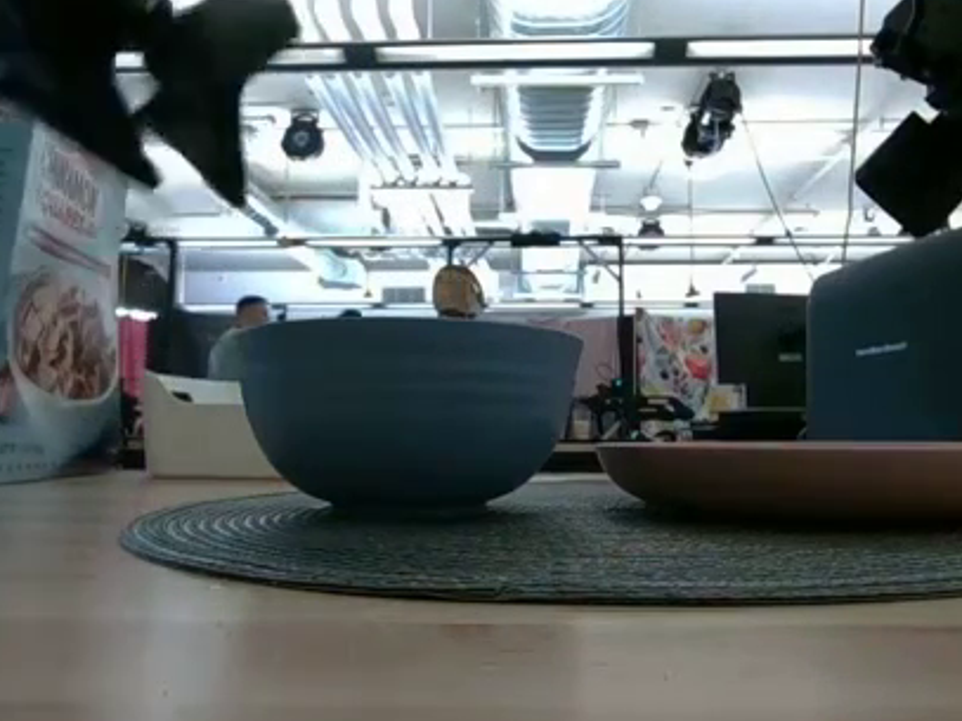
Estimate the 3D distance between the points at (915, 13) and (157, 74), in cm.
44.9
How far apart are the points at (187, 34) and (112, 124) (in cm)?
13.3
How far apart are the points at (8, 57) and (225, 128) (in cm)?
9.4
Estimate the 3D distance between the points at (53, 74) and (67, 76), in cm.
0.6
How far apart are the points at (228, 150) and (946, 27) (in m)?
0.430
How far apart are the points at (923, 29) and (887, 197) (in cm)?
10.4
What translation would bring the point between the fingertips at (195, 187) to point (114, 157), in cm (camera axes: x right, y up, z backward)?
-3.5, 1.3, 1.0
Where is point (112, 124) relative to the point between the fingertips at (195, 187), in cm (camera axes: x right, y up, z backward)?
-3.4, 2.8, 1.3
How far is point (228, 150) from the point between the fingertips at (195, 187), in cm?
4.7
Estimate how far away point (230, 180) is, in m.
0.358
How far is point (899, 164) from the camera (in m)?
0.480
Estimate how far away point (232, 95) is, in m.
0.277
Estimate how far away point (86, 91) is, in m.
0.358
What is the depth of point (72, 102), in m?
0.353
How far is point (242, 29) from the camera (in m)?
0.274
